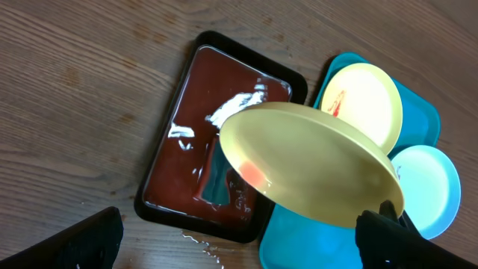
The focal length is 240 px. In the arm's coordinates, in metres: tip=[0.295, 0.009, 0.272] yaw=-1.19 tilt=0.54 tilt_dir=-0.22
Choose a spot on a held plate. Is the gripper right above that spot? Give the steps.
Held plate: pixel (314, 172)
Where the gripper would land: (178, 154)
Gap right in the picture ~ 0.130 m
Gap up in the picture ~ -0.008 m
Picture right, in the arm's axes = (cos(yaw), sin(yaw)) = (cos(-1.19), sin(-1.19)) = (0.372, -0.928)
Picture up, in the arm's axes = (-sin(yaw), cos(yaw)) = (0.928, 0.372)
Move = gap right * picture right + gap up * picture up = 0.130 * (0.372, -0.928) + (-0.008) * (0.928, 0.372) = (0.041, -0.124) m
New position = tip + move = (0.295, 0.009) + (0.041, -0.124) = (0.336, -0.115) m
Length of the move = sqrt(0.041**2 + (-0.124)**2) = 0.131 m
Lined up (within 0.02 m)? 0.131 >= 0.02, so no
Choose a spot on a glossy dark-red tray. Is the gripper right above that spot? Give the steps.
Glossy dark-red tray: pixel (193, 142)
Where the gripper would land: (178, 154)
Gap right in the picture ~ 0.022 m
Gap up in the picture ~ 0.018 m
Picture right, in the arm's axes = (cos(yaw), sin(yaw)) = (cos(-1.19), sin(-1.19)) = (0.372, -0.928)
Picture up, in the arm's axes = (-sin(yaw), cos(yaw)) = (0.928, 0.372)
Move = gap right * picture right + gap up * picture up = 0.022 * (0.372, -0.928) + 0.018 * (0.928, 0.372) = (0.025, -0.014) m
New position = tip + move = (0.295, 0.009) + (0.025, -0.014) = (0.320, -0.005) m
Length of the move = sqrt(0.025**2 + (-0.014)**2) = 0.029 m
Lined up (within 0.02 m)? 0.029 >= 0.02, so no
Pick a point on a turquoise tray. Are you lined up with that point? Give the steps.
Turquoise tray: pixel (306, 246)
Where the gripper would land: (178, 154)
Gap right in the picture ~ 0.222 m
Gap up in the picture ~ -0.170 m
Picture right, in the arm's axes = (cos(yaw), sin(yaw)) = (cos(-1.19), sin(-1.19)) = (0.372, -0.928)
Picture up, in the arm's axes = (-sin(yaw), cos(yaw)) = (0.928, 0.372)
Move = gap right * picture right + gap up * picture up = 0.222 * (0.372, -0.928) + (-0.170) * (0.928, 0.372) = (-0.075, -0.269) m
New position = tip + move = (0.295, 0.009) + (-0.075, -0.269) = (0.220, -0.260) m
Length of the move = sqrt((-0.075)**2 + (-0.269)**2) = 0.279 m
Lined up (within 0.02 m)? 0.279 >= 0.02, so no
